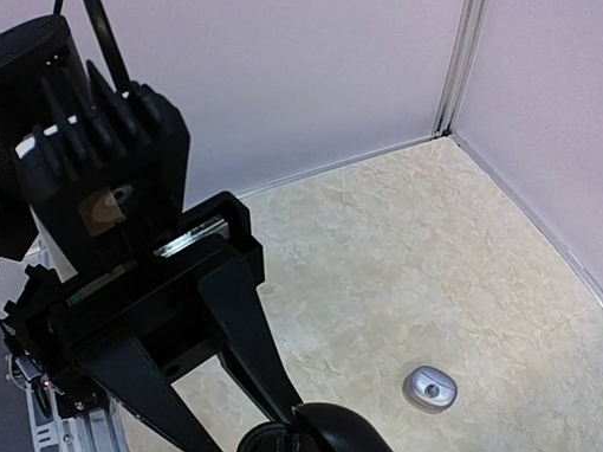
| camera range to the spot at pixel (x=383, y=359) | 47.5 cm. |
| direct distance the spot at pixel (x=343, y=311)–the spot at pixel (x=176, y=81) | 38.0 cm. |
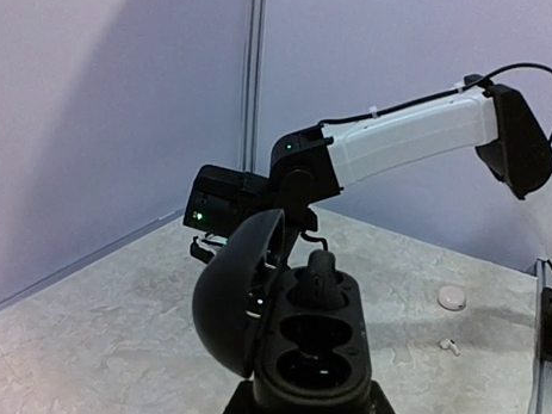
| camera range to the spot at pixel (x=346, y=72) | 82.7 cm. |
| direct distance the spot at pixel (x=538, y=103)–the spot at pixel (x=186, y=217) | 65.4 cm. |
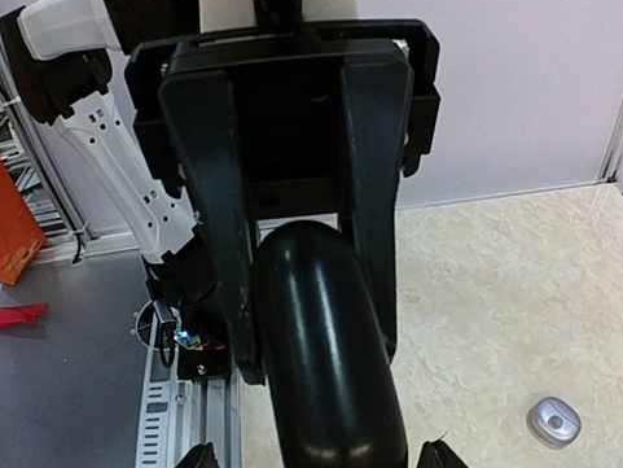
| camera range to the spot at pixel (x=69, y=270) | 68.6 cm. |
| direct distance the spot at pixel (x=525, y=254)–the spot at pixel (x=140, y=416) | 58.3 cm. |
